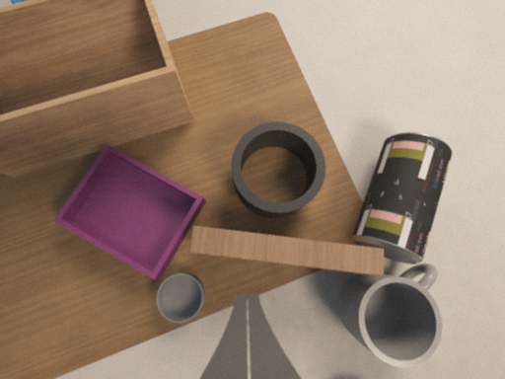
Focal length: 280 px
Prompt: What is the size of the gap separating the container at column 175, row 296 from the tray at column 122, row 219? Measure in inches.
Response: 0.3

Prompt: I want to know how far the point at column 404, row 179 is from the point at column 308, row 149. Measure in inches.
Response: 3.8

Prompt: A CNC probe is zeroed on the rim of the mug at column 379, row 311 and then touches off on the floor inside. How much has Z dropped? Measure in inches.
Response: 2.1

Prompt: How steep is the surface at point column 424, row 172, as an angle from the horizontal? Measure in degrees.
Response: 2

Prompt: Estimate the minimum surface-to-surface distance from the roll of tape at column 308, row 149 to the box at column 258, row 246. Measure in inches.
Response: 0.9

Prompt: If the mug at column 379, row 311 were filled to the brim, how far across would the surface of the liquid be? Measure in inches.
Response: 2.4

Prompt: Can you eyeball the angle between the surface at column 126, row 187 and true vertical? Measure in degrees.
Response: 90

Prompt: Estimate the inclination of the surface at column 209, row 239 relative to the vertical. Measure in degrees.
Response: 90

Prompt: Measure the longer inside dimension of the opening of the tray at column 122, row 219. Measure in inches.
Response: 4.3

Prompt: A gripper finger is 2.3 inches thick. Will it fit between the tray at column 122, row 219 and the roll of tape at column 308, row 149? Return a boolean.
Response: false

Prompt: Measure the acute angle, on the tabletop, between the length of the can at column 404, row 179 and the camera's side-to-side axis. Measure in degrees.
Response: 67

